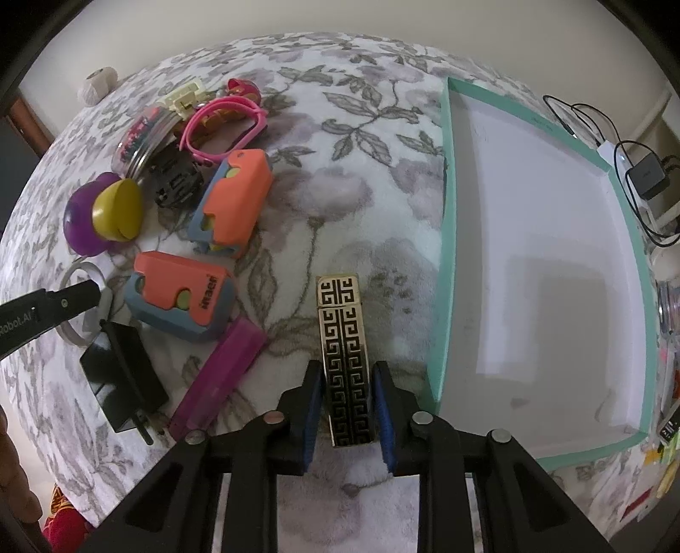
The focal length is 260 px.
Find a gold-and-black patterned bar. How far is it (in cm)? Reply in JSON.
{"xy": [344, 357], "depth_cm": 11.3}
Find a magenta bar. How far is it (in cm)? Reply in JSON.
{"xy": [219, 374], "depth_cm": 11.5}
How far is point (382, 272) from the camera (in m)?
0.140
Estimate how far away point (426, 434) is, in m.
0.069
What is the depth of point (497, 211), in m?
0.150
